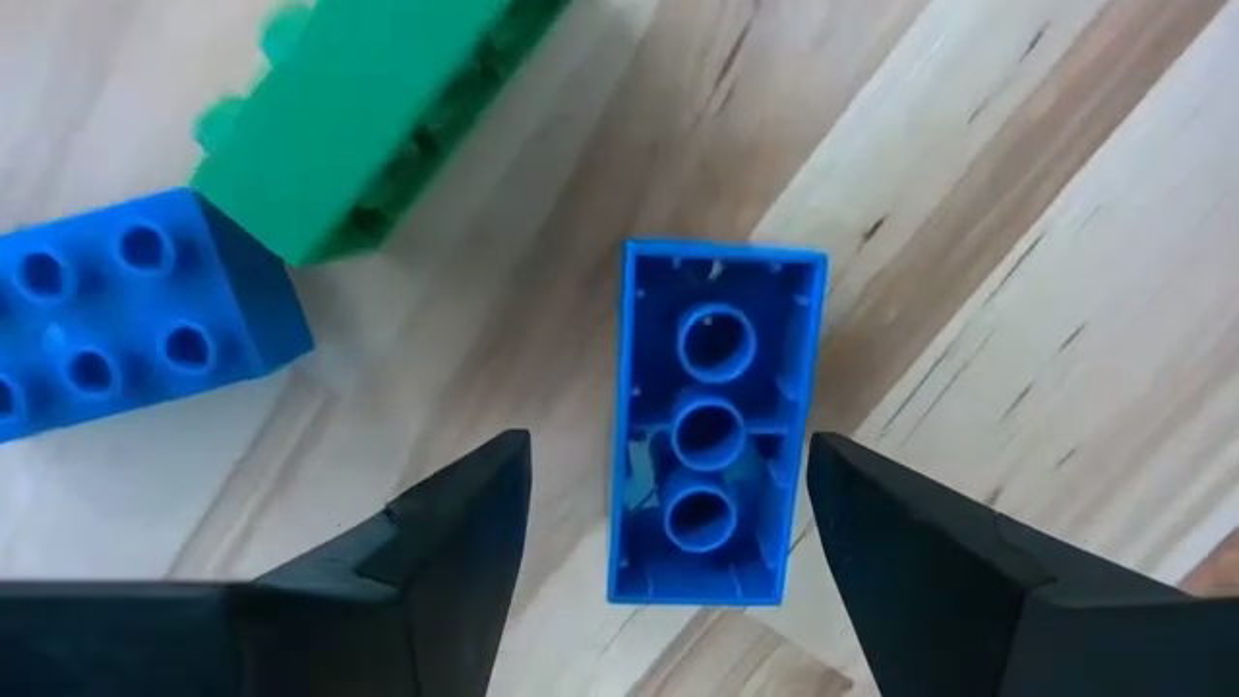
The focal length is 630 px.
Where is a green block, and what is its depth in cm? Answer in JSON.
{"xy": [330, 148], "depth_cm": 8.8}
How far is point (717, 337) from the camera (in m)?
0.110
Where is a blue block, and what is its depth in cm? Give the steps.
Pixel: (151, 316)
Edges: (108, 208), (159, 401)
Size in pixels = √((159 − 108)² + (401 − 208)²) = 200 px
True size ≈ 3.3 cm
Depth = focal length × true size / size in pixels = 630 × 3.3 / 200 = 10.4 cm
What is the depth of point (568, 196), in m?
0.123
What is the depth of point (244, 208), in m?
0.089
